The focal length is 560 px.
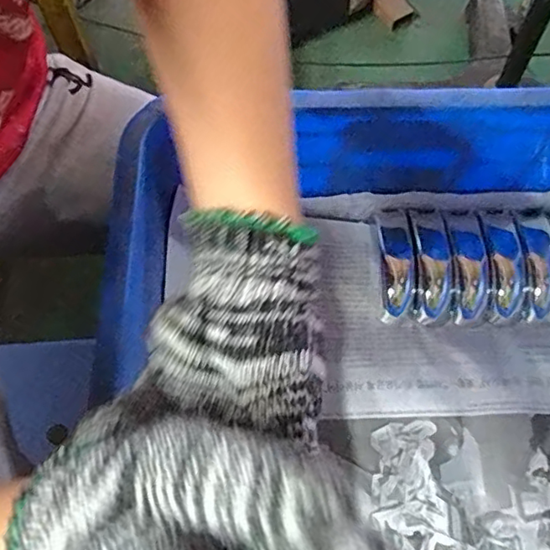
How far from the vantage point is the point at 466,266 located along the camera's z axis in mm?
513

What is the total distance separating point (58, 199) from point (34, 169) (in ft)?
0.103

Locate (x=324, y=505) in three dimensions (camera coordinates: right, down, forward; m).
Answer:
(0.013, 0.059, 0.144)

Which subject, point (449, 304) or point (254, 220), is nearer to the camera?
point (254, 220)

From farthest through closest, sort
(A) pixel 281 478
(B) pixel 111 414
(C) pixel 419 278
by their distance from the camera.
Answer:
1. (C) pixel 419 278
2. (B) pixel 111 414
3. (A) pixel 281 478

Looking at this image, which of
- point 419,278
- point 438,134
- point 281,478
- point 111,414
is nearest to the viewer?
point 281,478

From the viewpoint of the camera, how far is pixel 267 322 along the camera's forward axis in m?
0.240

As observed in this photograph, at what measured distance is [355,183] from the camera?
481 millimetres

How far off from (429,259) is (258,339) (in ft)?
1.028

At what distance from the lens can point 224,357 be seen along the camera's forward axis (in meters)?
0.249

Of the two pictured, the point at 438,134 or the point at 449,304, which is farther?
the point at 449,304

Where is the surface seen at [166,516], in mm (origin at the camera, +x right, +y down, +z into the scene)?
(-32, 72, 167)

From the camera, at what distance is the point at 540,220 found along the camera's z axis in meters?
0.523

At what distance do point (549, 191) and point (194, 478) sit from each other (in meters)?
0.455

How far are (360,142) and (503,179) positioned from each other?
5.58 inches

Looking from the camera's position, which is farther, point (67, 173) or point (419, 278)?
point (419, 278)

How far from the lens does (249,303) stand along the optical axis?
0.247 meters

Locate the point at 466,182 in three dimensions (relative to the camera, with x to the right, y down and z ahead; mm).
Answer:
(165, -80, 483)

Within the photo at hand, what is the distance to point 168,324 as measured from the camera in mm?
264

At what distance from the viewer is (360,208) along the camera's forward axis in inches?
20.85

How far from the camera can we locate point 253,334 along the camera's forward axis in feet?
0.785

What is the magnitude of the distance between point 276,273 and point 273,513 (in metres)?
0.122
